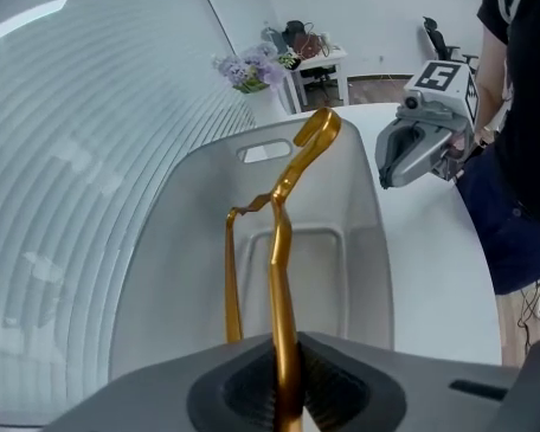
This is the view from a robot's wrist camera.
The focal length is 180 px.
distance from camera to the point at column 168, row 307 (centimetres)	22.3
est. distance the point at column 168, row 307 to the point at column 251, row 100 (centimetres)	41.7
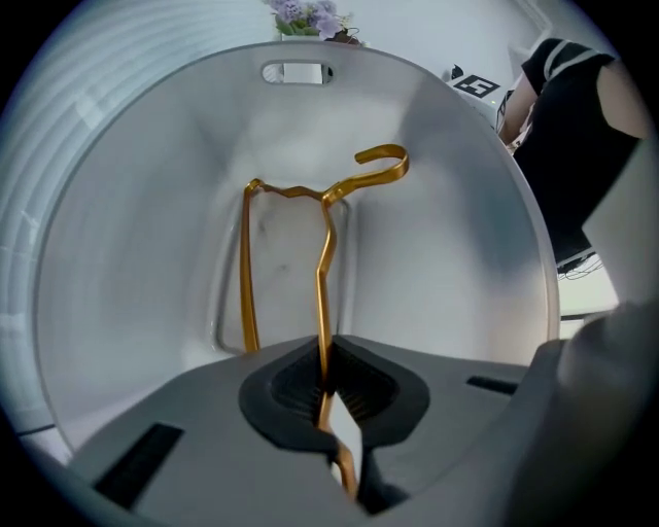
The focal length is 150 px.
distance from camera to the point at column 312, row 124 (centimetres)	32.9
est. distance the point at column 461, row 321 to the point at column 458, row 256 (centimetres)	14.0
